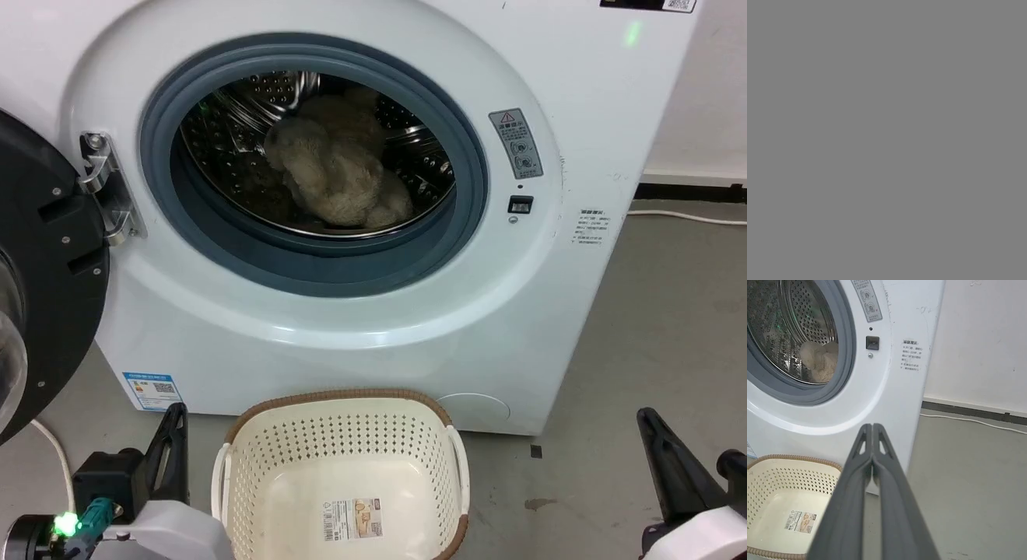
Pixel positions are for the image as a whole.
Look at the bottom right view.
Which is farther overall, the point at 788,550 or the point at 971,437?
the point at 971,437

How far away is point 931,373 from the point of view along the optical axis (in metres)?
0.870

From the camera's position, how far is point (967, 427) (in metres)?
0.896

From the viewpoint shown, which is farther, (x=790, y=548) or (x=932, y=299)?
(x=790, y=548)

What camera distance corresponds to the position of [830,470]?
20.69 inches

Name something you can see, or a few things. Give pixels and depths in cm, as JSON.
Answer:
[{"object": "plush laundry", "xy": [818, 363], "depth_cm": 55.0}]

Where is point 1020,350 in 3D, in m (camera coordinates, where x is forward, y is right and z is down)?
(0.734, 0.491, -0.256)

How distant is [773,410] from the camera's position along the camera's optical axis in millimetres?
484

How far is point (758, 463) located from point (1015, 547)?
29.30 inches

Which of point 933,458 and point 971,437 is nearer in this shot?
point 933,458

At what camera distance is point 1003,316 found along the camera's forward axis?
26.87 inches

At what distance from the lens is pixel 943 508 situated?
23.81 inches

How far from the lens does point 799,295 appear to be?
0.531 metres

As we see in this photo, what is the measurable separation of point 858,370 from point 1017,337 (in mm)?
660

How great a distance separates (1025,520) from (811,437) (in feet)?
2.201

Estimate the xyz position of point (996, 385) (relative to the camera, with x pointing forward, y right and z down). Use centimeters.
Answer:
(83.5, 45.5, -14.6)

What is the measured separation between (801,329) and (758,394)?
0.251m

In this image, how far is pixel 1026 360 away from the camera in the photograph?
752 mm
